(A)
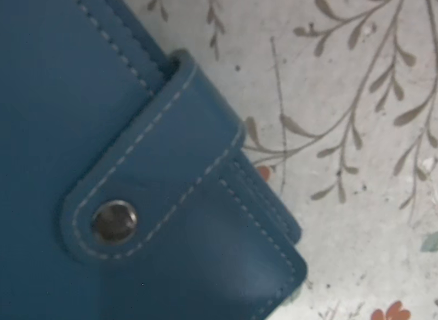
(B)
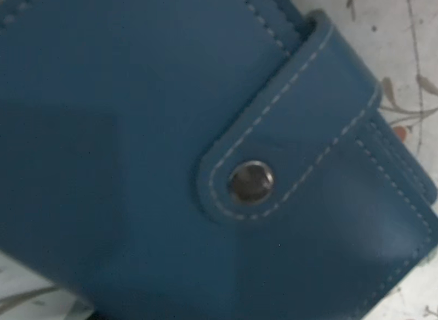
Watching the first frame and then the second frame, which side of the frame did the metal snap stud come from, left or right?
Left

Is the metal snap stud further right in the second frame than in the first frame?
Yes

